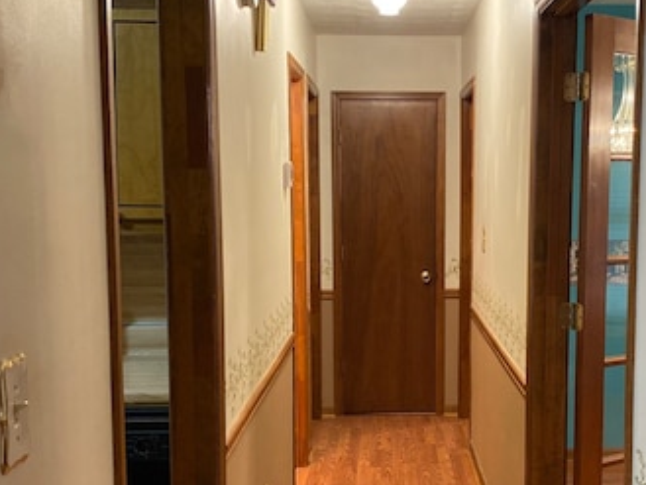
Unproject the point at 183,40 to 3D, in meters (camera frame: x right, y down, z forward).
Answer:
(-0.32, -0.47, 2.20)

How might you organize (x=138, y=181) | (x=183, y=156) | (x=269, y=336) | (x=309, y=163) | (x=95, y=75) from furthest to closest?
(x=309, y=163)
(x=269, y=336)
(x=138, y=181)
(x=183, y=156)
(x=95, y=75)

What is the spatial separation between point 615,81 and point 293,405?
81.3 inches

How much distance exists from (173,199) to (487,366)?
2.21m

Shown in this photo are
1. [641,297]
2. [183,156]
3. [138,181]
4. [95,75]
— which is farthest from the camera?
[138,181]

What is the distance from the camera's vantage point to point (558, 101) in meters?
2.78

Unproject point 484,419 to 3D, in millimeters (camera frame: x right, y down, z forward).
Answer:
(752, 826, 4182)

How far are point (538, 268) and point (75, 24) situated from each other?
1.86 meters

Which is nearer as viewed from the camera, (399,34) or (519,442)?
(519,442)

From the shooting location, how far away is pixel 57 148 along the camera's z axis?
124 centimetres

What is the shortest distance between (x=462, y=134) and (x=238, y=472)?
326cm

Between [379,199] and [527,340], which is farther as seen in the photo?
[379,199]

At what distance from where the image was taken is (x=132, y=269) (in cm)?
293

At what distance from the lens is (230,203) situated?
97.9 inches

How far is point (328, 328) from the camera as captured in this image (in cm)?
566

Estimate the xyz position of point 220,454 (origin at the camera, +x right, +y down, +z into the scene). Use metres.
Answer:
(-0.25, 0.53, 2.29)

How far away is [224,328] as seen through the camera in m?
2.36

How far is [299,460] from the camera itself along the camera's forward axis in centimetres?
465

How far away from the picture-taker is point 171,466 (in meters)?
2.28

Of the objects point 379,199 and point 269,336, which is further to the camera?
point 379,199

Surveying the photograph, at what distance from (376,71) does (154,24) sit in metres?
2.99

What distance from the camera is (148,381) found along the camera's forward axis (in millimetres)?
2759

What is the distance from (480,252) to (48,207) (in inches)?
134
